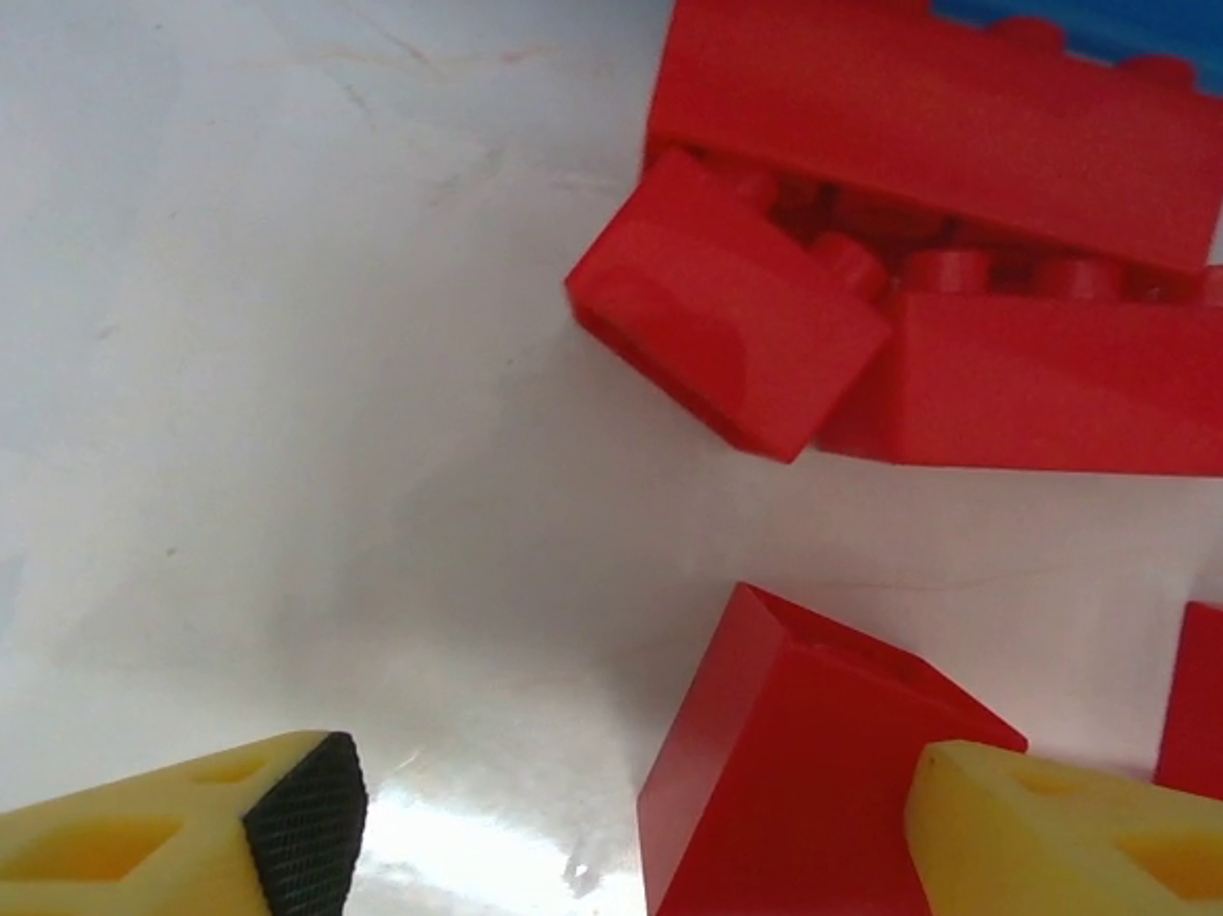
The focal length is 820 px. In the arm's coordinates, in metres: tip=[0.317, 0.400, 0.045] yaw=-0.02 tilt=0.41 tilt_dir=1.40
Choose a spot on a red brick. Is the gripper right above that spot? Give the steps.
Red brick: pixel (792, 796)
Where the gripper would land: (641, 698)
Offset right in the image ≈ 0.014 m
Offset up in the image ≈ -0.001 m
Image right, in the arm's axes = (cos(yaw), sin(yaw)) = (cos(-0.02), sin(-0.02)) = (1.000, -0.020)
Image up, in the arm's axes = (-sin(yaw), cos(yaw)) = (0.020, 1.000)
Move = offset right × image right + offset up × image up = 0.014 × (1.000, -0.020) + (-0.001) × (0.020, 1.000) = (0.014, -0.001) m
New position = tip + move = (0.317, 0.400) + (0.014, -0.001) = (0.331, 0.399) m
Distance to move = √(0.014² + (-0.001)²) = 0.014 m
Lined up (within 0.02 m)? 0.014 < 0.02, so yes
